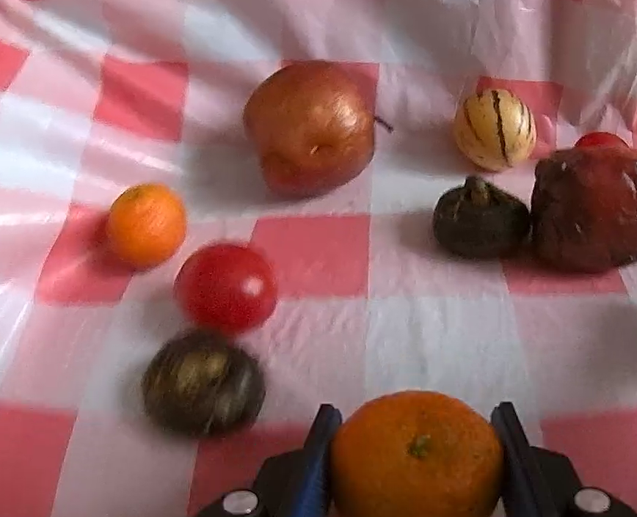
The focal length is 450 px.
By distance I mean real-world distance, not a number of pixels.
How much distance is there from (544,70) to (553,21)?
0.106 feet

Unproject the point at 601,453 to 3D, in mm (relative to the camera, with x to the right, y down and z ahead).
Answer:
(88, 62, 113)

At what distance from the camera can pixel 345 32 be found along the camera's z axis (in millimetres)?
229

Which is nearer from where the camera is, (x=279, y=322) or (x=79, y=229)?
(x=279, y=322)

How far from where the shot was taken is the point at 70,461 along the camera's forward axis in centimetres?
13.7

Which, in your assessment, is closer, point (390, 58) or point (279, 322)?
point (279, 322)

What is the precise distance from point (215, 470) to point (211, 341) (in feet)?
0.135

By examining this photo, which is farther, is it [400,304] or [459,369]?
[400,304]

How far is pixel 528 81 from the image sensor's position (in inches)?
9.05

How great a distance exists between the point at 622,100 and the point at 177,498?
0.307m

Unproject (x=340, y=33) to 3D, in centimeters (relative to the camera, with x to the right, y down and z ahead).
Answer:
(0.6, -12.5, 23.0)

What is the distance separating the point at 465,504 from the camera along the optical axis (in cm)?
8.1

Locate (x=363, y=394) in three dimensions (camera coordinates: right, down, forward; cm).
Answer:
(1.4, 4.5, 14.5)

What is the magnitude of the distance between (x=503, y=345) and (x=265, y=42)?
203 mm

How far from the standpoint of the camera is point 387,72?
0.242 m

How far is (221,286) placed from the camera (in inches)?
6.13

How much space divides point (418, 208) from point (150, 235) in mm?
129

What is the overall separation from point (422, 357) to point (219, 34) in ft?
0.679

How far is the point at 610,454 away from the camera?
11.2 centimetres

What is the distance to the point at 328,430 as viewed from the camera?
0.106 m

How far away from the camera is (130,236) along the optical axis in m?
0.194

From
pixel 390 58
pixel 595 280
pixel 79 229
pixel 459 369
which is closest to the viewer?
pixel 459 369

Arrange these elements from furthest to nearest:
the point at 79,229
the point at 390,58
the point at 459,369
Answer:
the point at 390,58, the point at 79,229, the point at 459,369
